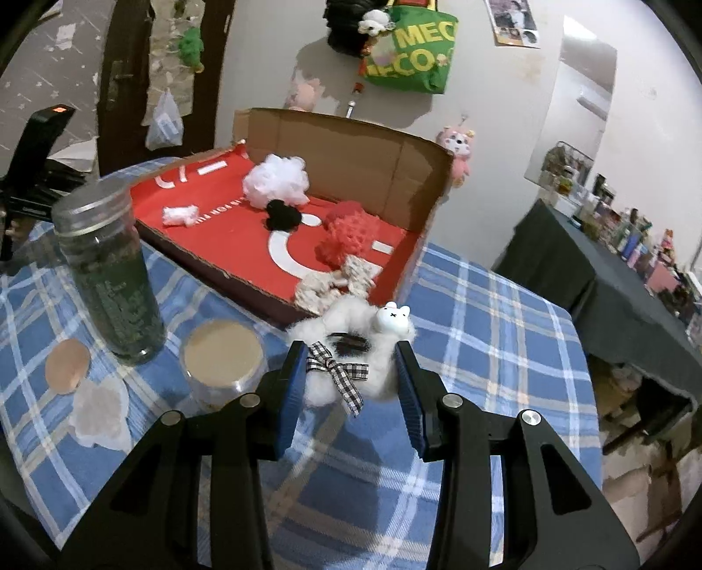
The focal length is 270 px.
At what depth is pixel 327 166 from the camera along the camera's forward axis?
39.9 centimetres

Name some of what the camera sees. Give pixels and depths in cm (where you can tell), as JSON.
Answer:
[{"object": "tan-lidded cup", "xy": [222, 355], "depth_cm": 10.2}, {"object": "crumpled tissue", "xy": [101, 412]}, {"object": "fluffy white hair tie", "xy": [373, 355]}, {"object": "open cardboard box", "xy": [351, 149], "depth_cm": 37.1}, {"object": "black pompom", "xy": [283, 215], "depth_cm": 31.2}, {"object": "white stuffing ball", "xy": [277, 180], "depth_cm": 33.5}]

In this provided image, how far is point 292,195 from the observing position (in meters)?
0.350

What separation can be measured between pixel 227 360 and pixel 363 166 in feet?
1.146

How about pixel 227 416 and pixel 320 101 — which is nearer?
pixel 227 416

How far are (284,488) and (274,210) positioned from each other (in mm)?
282

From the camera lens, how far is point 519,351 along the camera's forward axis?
24.2 centimetres

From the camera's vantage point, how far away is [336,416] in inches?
6.50

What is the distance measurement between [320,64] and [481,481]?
146.0cm

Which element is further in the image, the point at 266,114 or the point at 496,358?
the point at 266,114

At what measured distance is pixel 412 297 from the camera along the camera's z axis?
28.2cm

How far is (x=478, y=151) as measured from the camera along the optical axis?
97.1 centimetres

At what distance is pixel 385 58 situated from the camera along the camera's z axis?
0.757 meters

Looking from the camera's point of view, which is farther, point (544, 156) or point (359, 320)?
point (544, 156)

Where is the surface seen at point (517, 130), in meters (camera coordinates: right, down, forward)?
(0.705, -0.626, 0.846)

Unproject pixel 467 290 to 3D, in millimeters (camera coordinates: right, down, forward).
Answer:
(148, 13, 315)

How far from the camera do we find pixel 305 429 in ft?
0.504

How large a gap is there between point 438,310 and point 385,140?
24.4 cm
